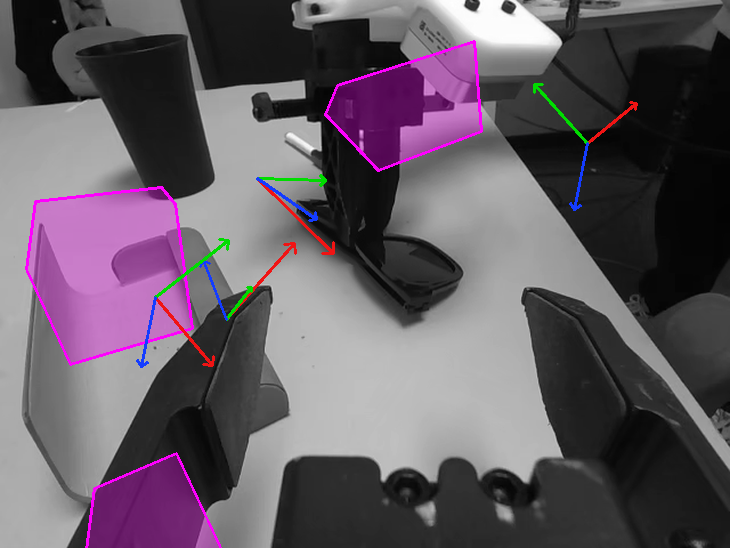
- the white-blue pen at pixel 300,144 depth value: 44.9 centimeters.
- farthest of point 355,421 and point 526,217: Point 526,217.
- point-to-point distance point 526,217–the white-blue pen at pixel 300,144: 24.4 centimeters.
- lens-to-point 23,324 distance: 26.4 centimeters.
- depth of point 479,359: 20.9 centimeters.
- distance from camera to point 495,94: 16.9 centimeters.
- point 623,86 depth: 185.8 centimeters.
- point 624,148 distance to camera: 195.5 centimeters.
